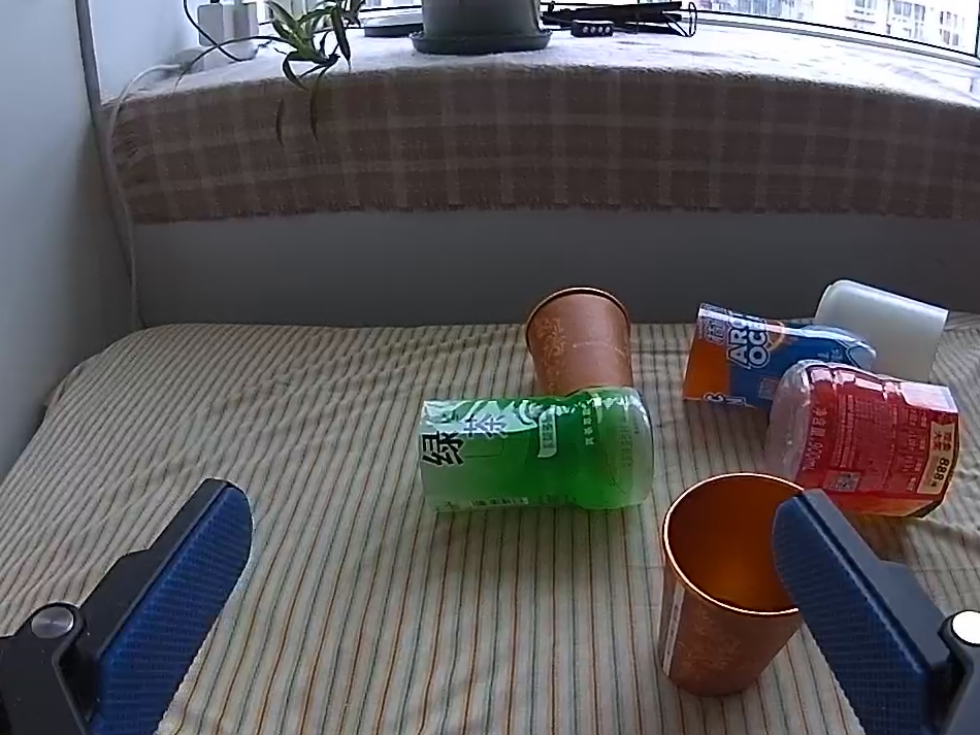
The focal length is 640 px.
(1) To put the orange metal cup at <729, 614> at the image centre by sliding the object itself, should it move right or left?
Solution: left
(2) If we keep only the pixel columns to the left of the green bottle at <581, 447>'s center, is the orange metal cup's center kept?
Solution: no
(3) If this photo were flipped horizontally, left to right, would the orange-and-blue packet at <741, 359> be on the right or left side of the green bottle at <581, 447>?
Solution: left
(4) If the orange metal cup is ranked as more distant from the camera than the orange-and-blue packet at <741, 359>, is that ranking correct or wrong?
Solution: wrong
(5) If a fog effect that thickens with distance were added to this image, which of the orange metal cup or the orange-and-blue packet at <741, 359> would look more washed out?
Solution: the orange-and-blue packet
